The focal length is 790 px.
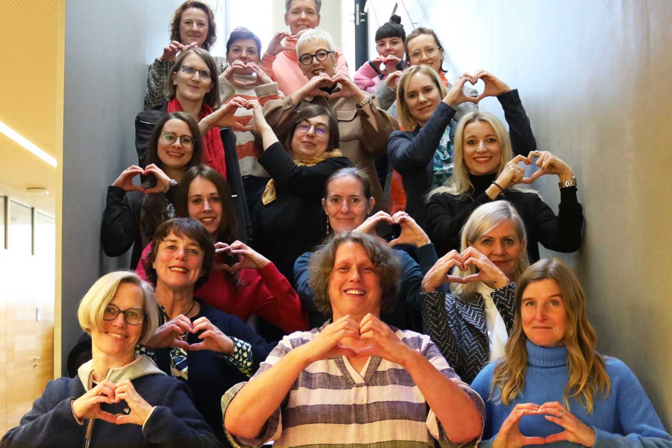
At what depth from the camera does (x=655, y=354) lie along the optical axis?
2.26m

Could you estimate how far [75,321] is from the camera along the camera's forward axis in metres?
2.90

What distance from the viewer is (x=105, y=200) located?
339 centimetres

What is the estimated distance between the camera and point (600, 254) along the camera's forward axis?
2.69m

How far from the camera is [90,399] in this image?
2.01 metres

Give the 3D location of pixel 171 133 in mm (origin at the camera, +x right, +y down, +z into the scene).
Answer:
(-690, -380, 3320)

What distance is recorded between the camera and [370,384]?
2074 millimetres

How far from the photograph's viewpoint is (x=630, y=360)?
2443 mm

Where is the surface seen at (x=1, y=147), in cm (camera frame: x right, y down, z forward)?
(-236, -54, 559)

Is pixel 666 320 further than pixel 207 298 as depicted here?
No

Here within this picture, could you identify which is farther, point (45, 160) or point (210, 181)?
point (45, 160)

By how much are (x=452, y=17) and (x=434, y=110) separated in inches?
74.5

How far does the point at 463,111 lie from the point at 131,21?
1.77 m

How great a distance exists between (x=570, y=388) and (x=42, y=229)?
24.2ft

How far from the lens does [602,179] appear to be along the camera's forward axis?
2.66m

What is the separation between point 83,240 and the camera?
3.04 m

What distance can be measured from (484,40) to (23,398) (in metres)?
6.09

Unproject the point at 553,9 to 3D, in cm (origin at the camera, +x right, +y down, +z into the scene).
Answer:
(87, -86, 318)

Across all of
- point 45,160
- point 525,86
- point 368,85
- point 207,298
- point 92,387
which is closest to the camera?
point 92,387

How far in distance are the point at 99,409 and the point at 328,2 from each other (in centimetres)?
681

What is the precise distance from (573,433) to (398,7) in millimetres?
5073

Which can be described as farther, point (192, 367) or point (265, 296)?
point (265, 296)

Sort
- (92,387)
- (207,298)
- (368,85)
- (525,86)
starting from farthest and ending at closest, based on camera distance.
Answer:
1. (368,85)
2. (525,86)
3. (207,298)
4. (92,387)
